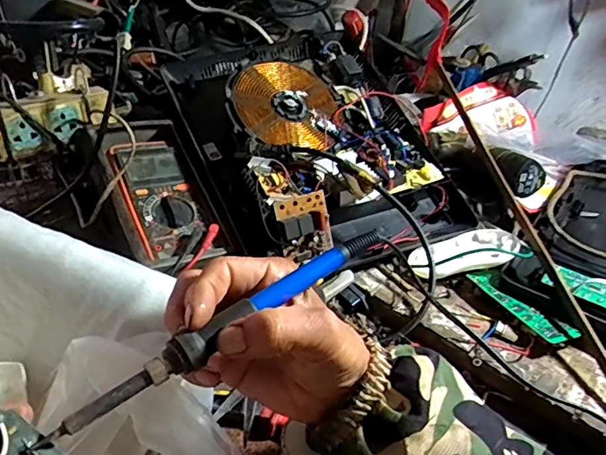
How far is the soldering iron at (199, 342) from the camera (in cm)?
27.6
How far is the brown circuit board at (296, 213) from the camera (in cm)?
52.7
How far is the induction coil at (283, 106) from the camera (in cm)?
63.2
